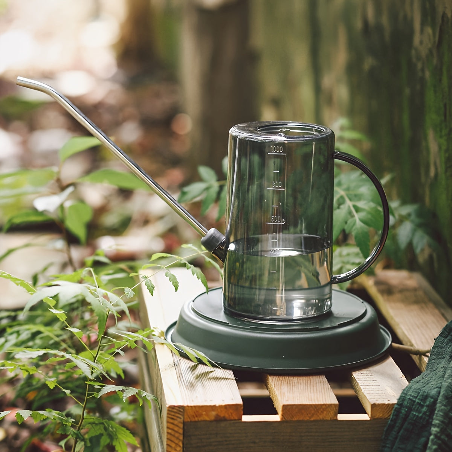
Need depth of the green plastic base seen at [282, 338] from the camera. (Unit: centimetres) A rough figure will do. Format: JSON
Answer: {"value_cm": 82}
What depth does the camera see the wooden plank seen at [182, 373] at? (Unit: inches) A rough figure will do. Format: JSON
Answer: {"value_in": 33}
